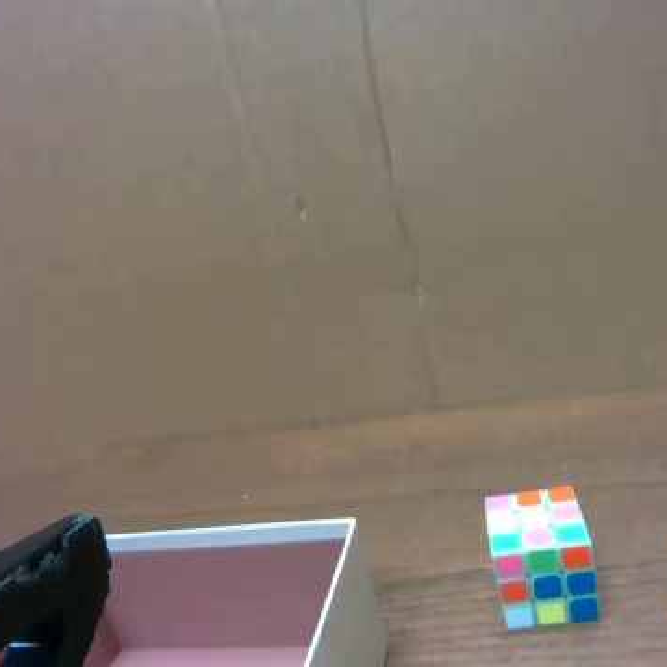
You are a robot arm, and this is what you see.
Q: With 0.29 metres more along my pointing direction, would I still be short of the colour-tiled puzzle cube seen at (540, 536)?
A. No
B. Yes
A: A. No
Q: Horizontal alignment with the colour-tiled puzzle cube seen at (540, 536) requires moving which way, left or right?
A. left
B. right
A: B. right
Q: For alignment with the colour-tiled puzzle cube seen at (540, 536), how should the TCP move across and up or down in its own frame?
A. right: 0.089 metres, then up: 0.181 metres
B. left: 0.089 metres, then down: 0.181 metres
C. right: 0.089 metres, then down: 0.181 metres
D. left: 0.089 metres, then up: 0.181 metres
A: C. right: 0.089 metres, then down: 0.181 metres
